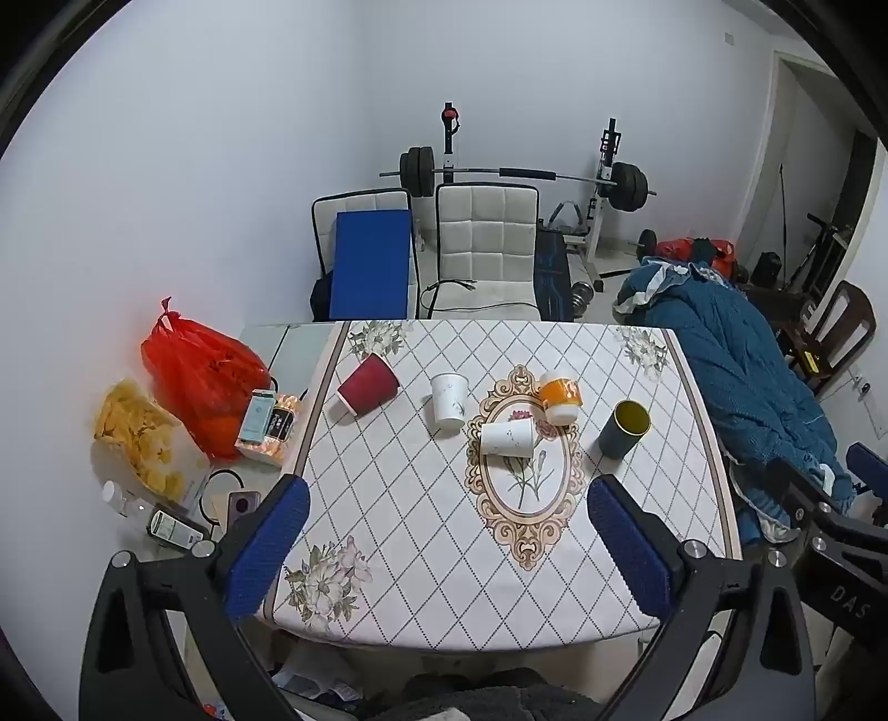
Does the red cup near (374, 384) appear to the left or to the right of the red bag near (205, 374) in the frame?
right

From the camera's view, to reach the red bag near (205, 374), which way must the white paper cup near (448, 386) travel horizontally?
left

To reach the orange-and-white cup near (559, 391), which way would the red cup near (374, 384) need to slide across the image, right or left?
right

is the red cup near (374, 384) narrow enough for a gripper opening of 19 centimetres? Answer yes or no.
yes

